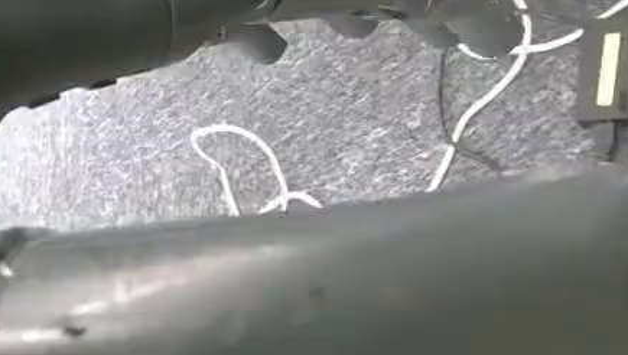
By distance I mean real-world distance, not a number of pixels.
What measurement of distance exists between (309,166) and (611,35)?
405 mm

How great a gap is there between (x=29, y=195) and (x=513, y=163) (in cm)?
105.0

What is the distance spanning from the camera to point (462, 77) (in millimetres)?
693

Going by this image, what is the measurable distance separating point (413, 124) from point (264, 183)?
0.812ft

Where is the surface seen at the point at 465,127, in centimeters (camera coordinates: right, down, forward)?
(16.9, -5.5, 67.9)

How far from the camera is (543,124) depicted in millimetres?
613

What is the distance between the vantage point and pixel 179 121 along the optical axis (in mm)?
1035

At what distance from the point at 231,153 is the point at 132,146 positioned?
10.33 inches

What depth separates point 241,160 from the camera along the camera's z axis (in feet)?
3.005

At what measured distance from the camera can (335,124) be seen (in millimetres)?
813

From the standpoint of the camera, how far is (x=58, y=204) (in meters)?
1.232

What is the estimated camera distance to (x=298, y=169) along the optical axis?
839 millimetres

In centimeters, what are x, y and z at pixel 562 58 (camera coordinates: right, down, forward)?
(25.3, -12.1, 61.1)

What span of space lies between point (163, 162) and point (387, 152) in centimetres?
44.5

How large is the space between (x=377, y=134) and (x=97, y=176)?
62.4 centimetres

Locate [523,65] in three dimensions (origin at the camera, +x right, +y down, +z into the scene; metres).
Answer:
(0.222, -0.119, 0.641)

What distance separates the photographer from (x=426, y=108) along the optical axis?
72.0 centimetres

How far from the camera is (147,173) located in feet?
3.482
